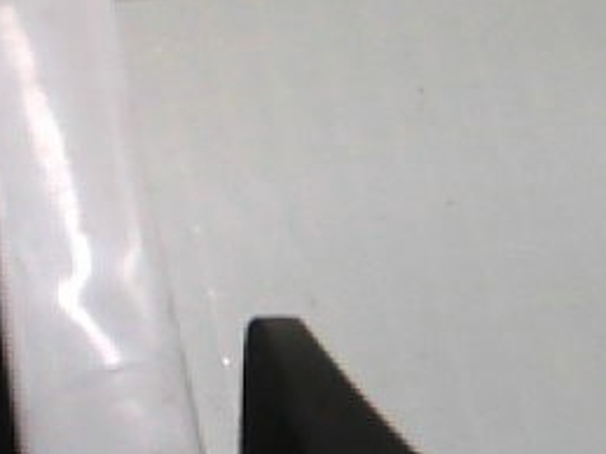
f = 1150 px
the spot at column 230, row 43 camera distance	13.9 inches
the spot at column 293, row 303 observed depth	12.9 inches
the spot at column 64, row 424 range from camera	3.9 inches
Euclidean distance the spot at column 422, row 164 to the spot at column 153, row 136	3.2 inches
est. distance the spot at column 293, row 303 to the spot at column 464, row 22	4.4 inches
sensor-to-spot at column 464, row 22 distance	14.7 inches
